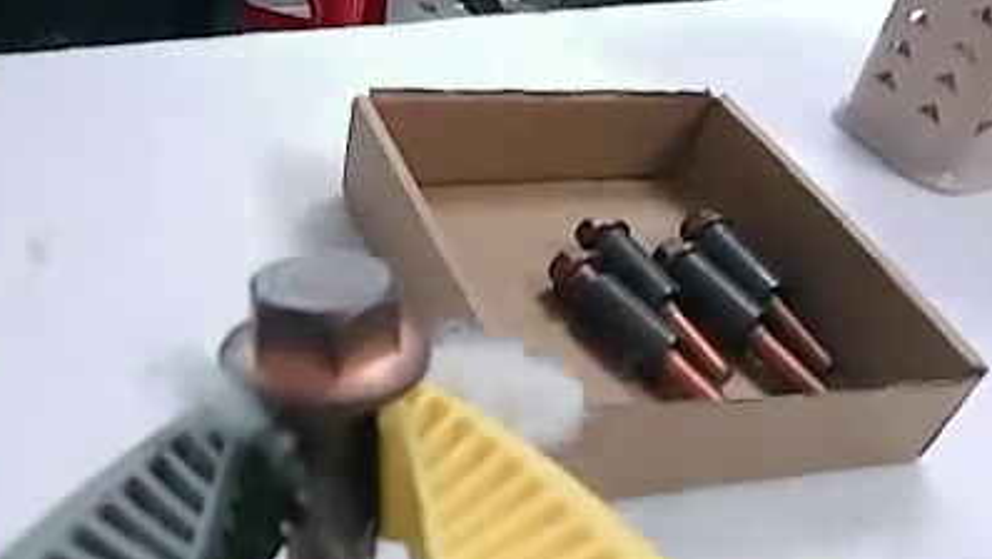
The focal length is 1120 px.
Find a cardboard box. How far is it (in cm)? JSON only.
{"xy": [472, 188], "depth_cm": 43.5}
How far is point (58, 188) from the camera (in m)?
0.400
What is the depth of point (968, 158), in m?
0.482
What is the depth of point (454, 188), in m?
0.433
